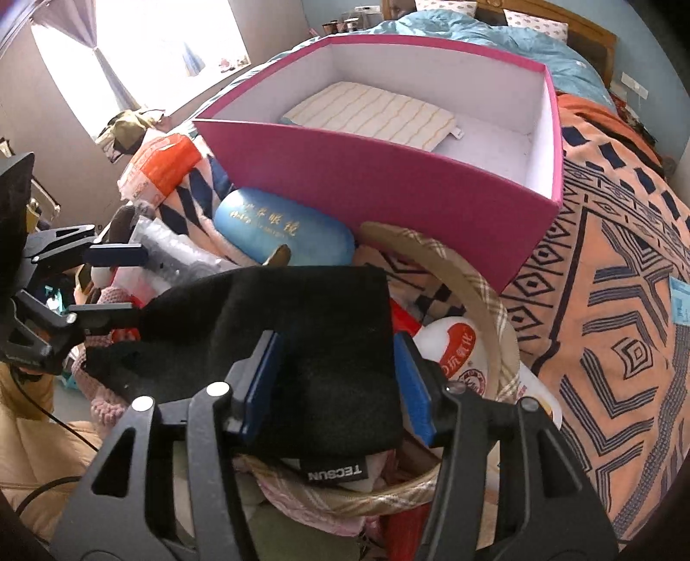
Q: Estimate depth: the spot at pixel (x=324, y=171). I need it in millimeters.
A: 154mm.
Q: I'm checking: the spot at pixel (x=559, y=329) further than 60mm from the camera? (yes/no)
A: Yes.
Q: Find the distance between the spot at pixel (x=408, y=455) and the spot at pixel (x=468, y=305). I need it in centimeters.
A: 9.3cm.
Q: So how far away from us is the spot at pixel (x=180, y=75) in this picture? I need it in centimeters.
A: 146.9cm.
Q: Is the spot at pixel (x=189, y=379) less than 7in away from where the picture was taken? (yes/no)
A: Yes.
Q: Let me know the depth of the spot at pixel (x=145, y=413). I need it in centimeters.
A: 5.6cm.
